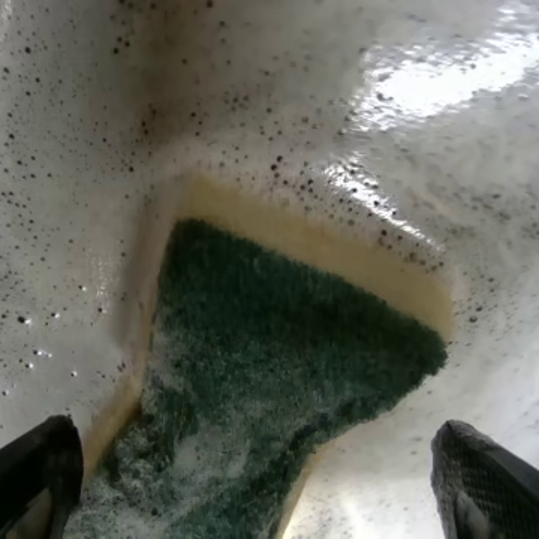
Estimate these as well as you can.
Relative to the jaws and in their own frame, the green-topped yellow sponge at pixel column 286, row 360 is one centimetre to the right, one centimetre up and one centimetre forward.
